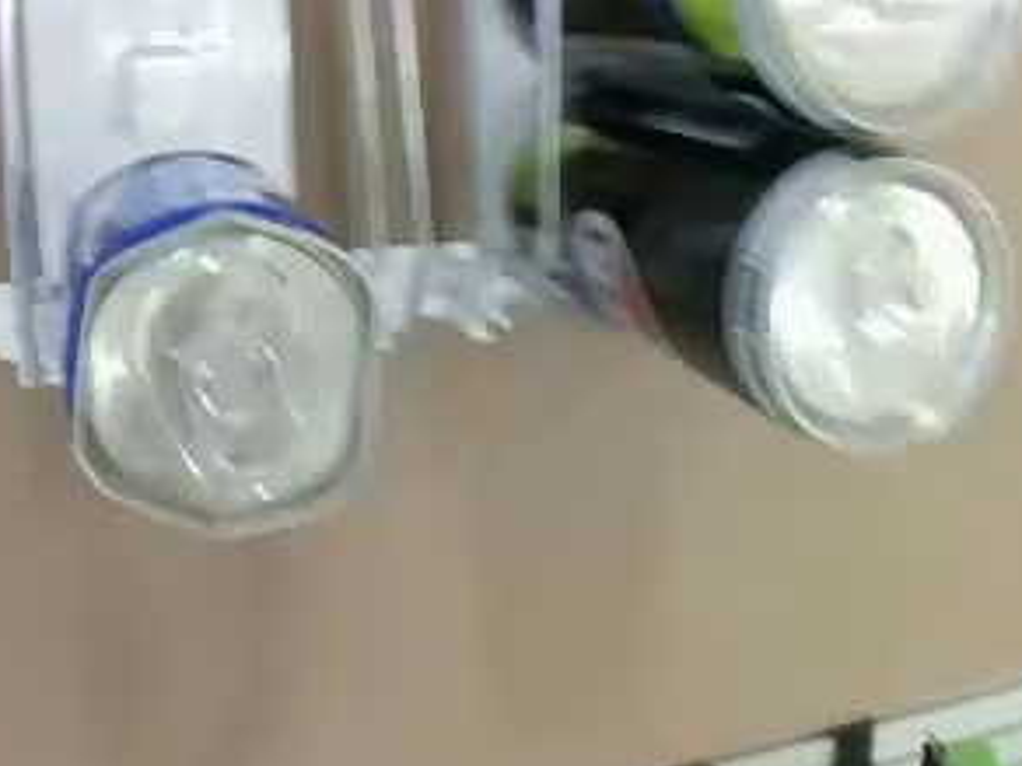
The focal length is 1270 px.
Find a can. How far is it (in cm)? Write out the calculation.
Location: (222, 369)
Edge pixels: (68, 342), (372, 342)
Apparent span = 372 − 68 = 304 px
Real span ≈ 4.7 cm
Distance from the camera = focal length × real span / apparent span = 1270 × 4.7 / 304 = 19.6 cm
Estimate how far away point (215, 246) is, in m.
0.19
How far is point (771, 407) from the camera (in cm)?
22.7
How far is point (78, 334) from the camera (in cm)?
18.4
